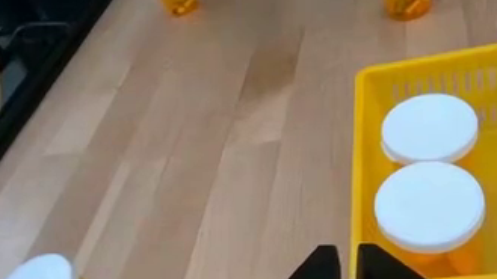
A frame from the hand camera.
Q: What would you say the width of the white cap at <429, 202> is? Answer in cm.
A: around 4.4 cm
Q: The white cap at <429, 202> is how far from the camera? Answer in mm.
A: around 204 mm
